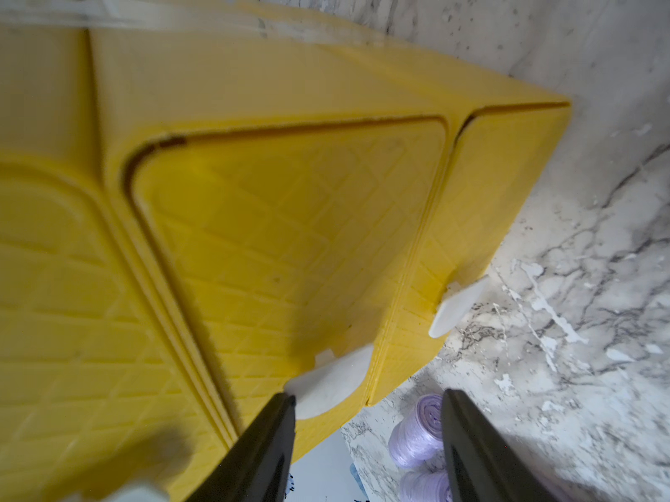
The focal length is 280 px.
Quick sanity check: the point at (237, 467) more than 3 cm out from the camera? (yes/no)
yes
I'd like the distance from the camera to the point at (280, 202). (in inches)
around 2.2 in
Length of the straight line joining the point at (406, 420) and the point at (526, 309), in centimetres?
around 15.7 cm
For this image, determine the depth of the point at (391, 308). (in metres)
around 0.116 m
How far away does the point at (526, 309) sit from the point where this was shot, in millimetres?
around 149 mm
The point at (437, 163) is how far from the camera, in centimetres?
around 7.6 cm
